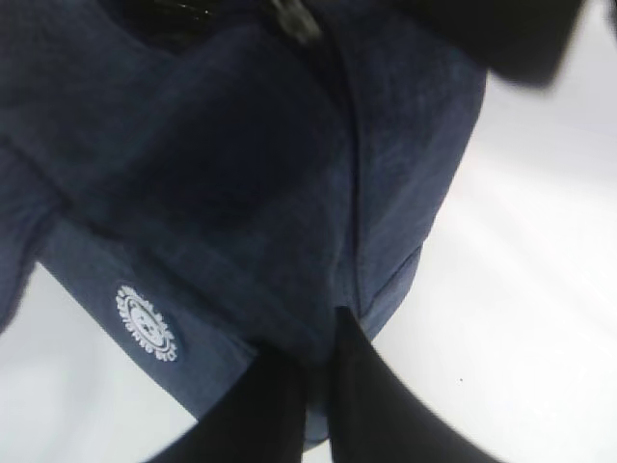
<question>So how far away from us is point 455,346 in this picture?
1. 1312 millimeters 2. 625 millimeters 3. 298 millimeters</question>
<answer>3</answer>
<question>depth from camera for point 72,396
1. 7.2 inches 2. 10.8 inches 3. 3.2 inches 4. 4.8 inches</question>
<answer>2</answer>
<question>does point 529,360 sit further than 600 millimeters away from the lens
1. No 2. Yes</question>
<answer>1</answer>
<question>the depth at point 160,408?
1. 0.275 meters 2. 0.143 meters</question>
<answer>1</answer>
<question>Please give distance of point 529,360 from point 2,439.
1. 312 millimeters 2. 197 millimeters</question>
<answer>1</answer>
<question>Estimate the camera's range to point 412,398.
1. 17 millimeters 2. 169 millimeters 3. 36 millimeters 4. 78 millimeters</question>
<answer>4</answer>
